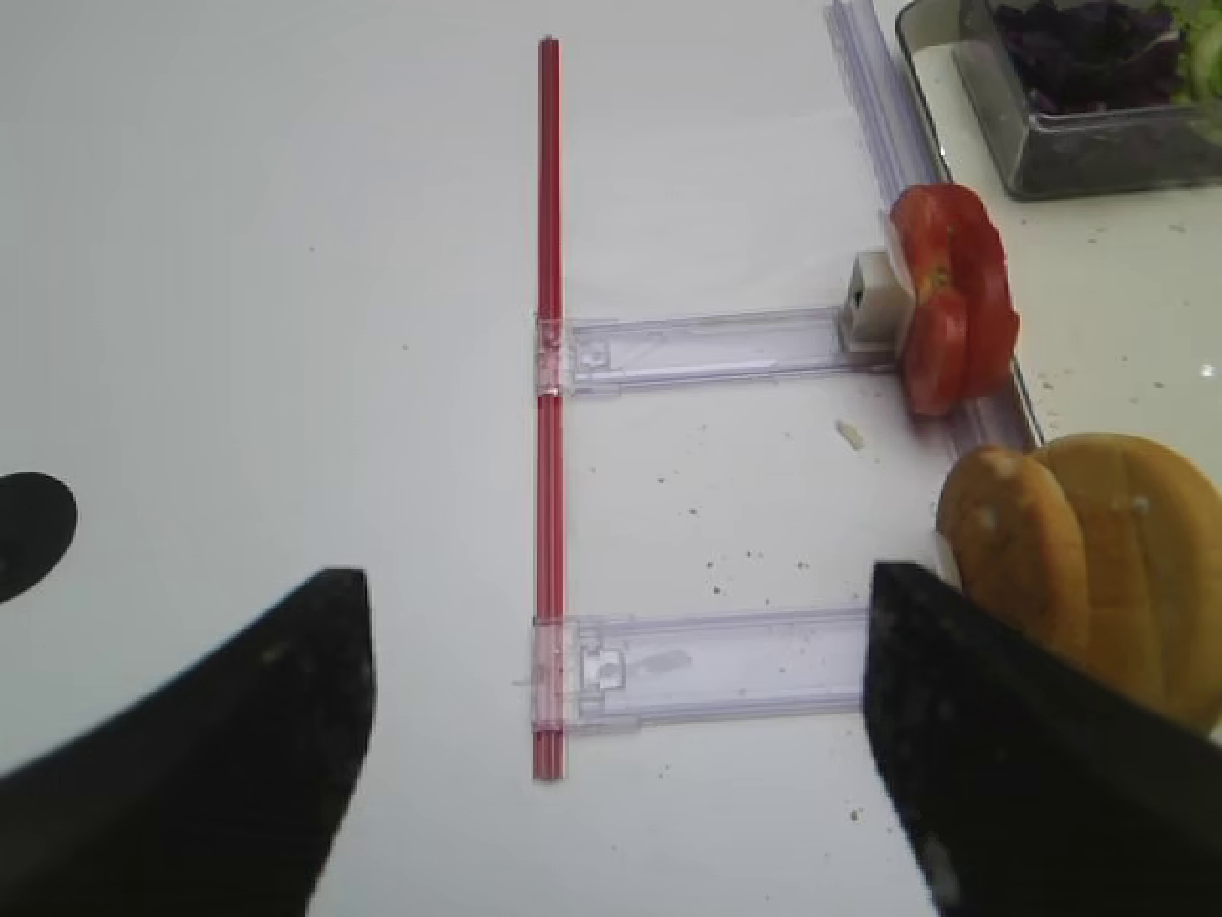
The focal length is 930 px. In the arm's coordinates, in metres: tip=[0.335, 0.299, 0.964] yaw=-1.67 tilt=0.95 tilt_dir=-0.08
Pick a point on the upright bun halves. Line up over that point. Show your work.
Upright bun halves: at (1098, 564)
Spot straight below the gripper: (637, 867)
Gap right in the picture ≈ 0.135 m
Gap up in the picture ≈ 0.068 m
Picture right, in the arm's axes = (cos(yaw), sin(yaw)) = (cos(-1.67), sin(-1.67)) = (-0.099, -0.995)
Picture up, in the arm's axes = (-sin(yaw), cos(yaw)) = (0.995, -0.099)
Move = gap right × picture right + gap up × picture up = 0.135 × (-0.099, -0.995) + 0.068 × (0.995, -0.099) = (0.054, -0.141) m
Target = tip + move = (0.335, 0.299) + (0.054, -0.141) = (0.389, 0.158) m
Length of the move = √(0.054² + (-0.141)²) = 0.151 m
Lined up already (within 0.02 m)? 0.151 ≥ 0.02, so no
